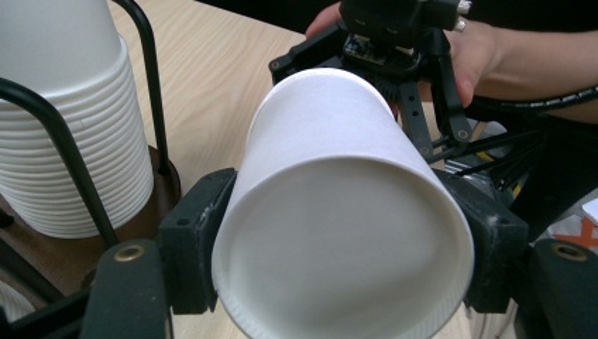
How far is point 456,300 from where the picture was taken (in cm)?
7.0

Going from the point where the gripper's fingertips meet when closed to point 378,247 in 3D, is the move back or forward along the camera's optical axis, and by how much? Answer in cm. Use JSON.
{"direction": "back", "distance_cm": 4.3}

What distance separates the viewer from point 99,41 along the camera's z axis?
12.6 centimetres

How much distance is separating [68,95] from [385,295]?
13.6 cm

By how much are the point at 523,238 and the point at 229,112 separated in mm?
276

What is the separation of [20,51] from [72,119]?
0.097 feet

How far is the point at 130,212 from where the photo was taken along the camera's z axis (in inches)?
7.53

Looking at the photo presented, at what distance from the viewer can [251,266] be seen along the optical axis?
0.072m

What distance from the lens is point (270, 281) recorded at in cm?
7.3

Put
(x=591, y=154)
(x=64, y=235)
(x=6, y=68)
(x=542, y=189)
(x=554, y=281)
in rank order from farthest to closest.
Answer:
(x=542, y=189), (x=591, y=154), (x=64, y=235), (x=6, y=68), (x=554, y=281)

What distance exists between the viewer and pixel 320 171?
64 millimetres

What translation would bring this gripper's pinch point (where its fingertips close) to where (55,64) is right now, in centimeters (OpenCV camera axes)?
(-10.1, -4.7, 0.0)

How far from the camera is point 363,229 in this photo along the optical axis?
0.069m

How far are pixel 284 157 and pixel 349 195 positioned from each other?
0.053ft

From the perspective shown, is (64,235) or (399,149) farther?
(64,235)

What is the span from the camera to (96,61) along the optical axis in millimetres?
127

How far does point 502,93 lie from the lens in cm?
25.2

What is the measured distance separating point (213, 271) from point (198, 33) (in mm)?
398

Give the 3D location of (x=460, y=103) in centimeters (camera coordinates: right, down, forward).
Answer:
(8.8, -3.6, 16.6)

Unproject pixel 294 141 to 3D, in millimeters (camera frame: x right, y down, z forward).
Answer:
(-1, -6, 69)

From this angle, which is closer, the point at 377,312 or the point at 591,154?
the point at 377,312

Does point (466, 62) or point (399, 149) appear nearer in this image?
point (399, 149)

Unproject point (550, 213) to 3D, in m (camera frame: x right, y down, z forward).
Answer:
(0.381, 0.067, 0.459)

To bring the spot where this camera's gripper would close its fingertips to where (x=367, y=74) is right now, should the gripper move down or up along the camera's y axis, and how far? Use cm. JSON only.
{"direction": "up", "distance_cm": 6.8}

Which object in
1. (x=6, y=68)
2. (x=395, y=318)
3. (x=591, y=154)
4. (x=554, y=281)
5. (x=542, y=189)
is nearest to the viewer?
(x=554, y=281)

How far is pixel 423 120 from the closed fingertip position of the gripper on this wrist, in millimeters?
92
